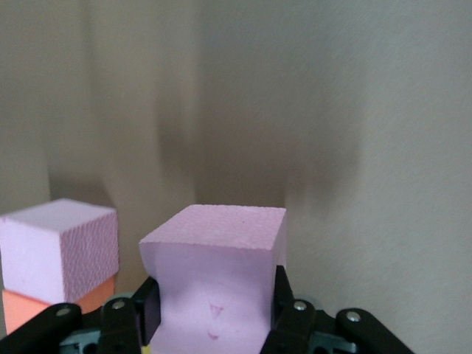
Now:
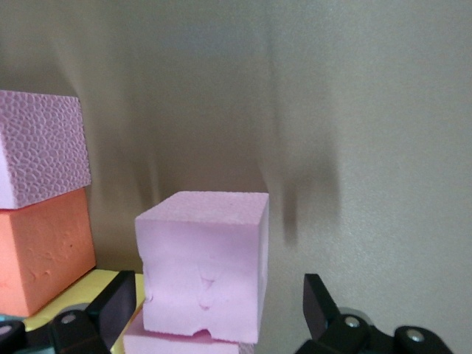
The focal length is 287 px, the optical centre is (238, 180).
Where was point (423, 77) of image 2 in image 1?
[374, 255]
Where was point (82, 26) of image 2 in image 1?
[125, 162]
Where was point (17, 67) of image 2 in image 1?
[77, 179]
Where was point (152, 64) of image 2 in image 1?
[172, 199]
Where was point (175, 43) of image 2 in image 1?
[190, 189]
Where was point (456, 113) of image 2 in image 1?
[397, 287]
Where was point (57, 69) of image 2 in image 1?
[104, 187]
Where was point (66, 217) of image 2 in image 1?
[97, 299]
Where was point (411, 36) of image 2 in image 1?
[367, 224]
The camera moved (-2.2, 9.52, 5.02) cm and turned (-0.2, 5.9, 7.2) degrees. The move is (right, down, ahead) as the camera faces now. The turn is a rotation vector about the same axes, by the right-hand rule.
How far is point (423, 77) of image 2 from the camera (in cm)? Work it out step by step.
Same point in image 1: (374, 255)
Lens distortion: small
Without the rotation = (374, 255) rotated by (0.2, -5.9, -7.2) degrees = (347, 236)
Parallax in y = 236 − 77 = 159 px
Pixels from centre = 236 − 180 = 56 px
Depth = (focal length × move down − pixels from centre × move ahead) / parallax = (287 × 9.52 − 56 × 5.02) / 159 = (2732.24 − 281.12) / 159 = 2451.12 / 159 = 15.4 cm
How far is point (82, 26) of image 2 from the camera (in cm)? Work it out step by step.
Same point in image 1: (125, 162)
Lens distortion: small
Without the rotation = (125, 162) rotated by (0.2, -5.9, -7.2) degrees = (88, 177)
Parallax in y = 177 − 26 = 151 px
Pixels from centre = 177 − 180 = -3 px
Depth = (focal length × move down − pixels from centre × move ahead) / parallax = (287 × 9.52 − (-3) × 5.02) / 151 = (2732.24 − (-15.06)) / 151 = 2747.3 / 151 = 18.2 cm
